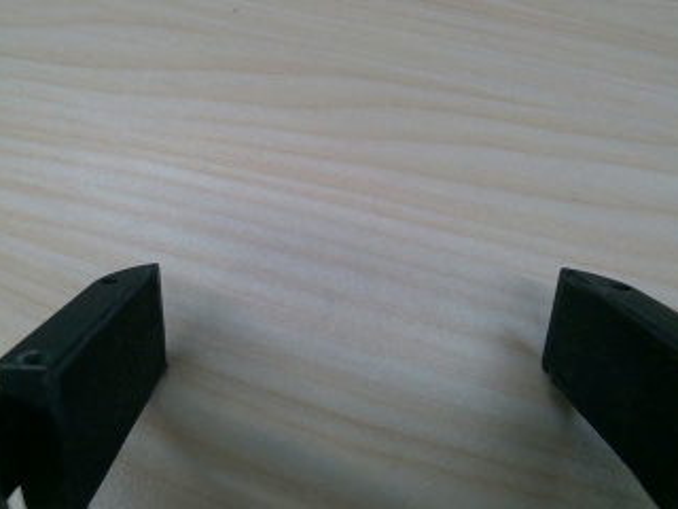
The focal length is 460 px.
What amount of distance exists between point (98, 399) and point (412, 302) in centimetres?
6.9

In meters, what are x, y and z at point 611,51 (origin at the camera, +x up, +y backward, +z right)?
(0.066, -0.155, 0.089)

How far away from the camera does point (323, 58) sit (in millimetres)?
147

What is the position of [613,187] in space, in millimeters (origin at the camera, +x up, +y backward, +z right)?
(18, -128, 73)

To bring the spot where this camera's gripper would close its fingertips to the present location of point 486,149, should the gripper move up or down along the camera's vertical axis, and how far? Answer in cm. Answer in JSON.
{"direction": "up", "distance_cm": 3.6}

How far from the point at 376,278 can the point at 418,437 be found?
1.42 inches

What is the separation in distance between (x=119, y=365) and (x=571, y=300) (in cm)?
7.5

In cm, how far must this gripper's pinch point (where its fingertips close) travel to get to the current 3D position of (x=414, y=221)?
2.4

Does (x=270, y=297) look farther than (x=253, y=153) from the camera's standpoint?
No

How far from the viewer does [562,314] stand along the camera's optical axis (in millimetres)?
85

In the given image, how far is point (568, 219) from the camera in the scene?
0.400ft

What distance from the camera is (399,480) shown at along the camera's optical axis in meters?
0.090

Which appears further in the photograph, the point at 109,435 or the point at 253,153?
the point at 253,153

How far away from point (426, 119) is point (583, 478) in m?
0.096

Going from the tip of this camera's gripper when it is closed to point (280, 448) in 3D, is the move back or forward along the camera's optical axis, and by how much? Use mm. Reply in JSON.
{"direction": "back", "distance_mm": 22}

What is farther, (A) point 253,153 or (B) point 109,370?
(A) point 253,153

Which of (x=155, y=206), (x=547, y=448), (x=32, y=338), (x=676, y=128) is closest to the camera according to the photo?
(x=32, y=338)

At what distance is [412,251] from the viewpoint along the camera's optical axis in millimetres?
115

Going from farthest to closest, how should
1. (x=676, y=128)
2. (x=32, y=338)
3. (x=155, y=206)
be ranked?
(x=676, y=128), (x=155, y=206), (x=32, y=338)

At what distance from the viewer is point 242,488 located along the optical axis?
0.285 ft

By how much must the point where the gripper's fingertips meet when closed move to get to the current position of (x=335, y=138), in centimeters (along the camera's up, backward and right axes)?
(3.9, -1.8, -0.2)

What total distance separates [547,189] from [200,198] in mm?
92

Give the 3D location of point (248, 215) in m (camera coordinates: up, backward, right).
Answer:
(0.010, -0.117, -0.023)

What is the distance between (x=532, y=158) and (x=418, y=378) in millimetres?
72

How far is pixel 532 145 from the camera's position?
13.4 cm

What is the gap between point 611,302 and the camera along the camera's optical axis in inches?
2.91

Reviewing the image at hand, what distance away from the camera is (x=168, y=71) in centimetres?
14.1
